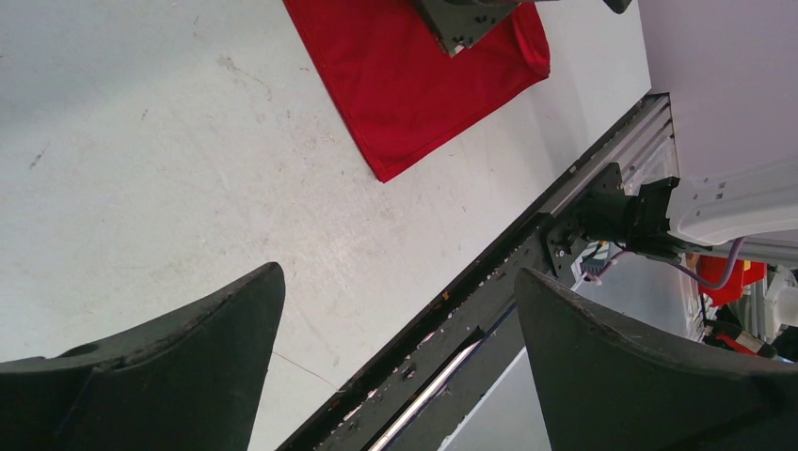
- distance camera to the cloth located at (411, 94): 366 mm
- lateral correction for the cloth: Right: 12 mm
